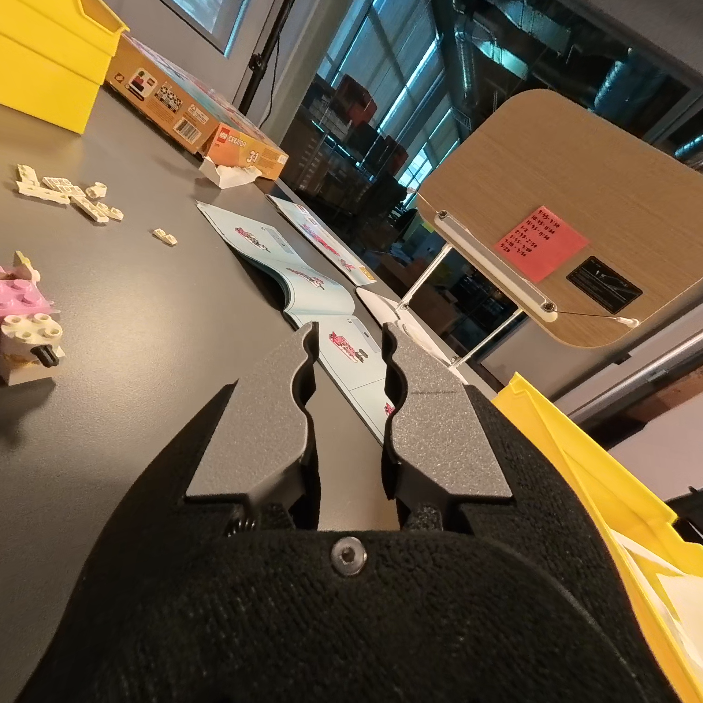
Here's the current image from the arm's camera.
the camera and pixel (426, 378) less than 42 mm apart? no
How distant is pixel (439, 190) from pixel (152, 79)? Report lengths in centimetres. 42.7 cm
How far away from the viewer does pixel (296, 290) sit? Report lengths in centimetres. 29.3 cm
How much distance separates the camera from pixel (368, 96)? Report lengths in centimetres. 351.0 cm
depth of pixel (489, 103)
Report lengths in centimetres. 430.8 cm
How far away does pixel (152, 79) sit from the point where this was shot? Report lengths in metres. 0.403 m
